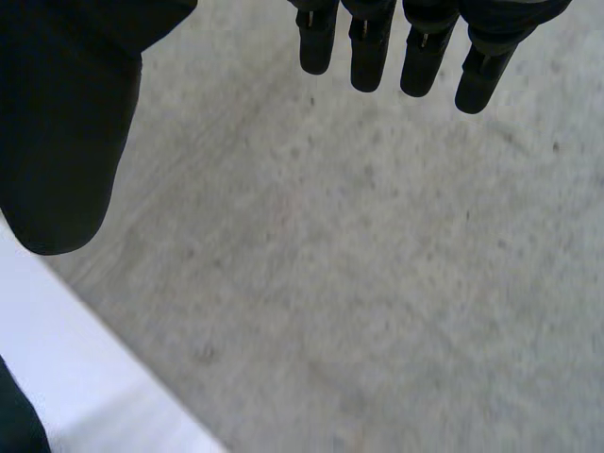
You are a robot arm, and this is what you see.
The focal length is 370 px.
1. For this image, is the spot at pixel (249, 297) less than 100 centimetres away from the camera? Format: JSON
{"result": true}
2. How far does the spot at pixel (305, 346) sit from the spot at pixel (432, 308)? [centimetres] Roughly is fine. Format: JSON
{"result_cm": 18}
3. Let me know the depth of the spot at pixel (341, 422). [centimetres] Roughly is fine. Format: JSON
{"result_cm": 49}
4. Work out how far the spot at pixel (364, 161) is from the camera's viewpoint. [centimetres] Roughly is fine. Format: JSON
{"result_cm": 52}
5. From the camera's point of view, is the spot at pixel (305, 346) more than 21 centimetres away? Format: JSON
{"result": true}
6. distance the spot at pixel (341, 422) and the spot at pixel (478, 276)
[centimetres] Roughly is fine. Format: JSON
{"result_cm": 27}
